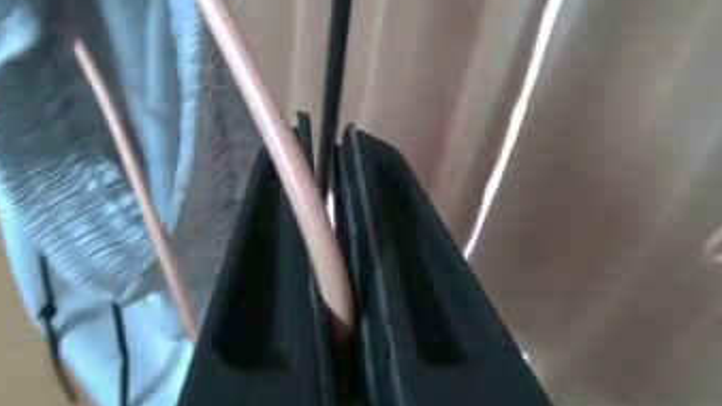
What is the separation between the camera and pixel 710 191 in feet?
2.595

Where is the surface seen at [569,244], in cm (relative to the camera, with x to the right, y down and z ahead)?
(27.8, 5.6, 99.2)

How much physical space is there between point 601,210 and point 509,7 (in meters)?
0.289

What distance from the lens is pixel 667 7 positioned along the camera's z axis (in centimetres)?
69.2

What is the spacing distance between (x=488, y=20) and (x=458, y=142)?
218mm

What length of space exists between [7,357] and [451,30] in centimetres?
96.8

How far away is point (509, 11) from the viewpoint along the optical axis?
798mm

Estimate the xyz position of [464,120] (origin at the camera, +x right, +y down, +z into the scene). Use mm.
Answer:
(136, -112, 966)

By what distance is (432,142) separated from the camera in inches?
41.15

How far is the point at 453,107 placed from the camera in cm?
96.5

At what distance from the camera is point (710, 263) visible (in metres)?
0.851

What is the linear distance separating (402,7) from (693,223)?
1.422 feet

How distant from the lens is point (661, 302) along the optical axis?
94.0 cm

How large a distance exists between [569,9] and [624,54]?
0.073m

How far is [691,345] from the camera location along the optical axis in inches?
37.55

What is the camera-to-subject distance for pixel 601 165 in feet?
2.850

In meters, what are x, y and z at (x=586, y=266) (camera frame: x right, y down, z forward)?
(0.302, 0.085, 0.997)
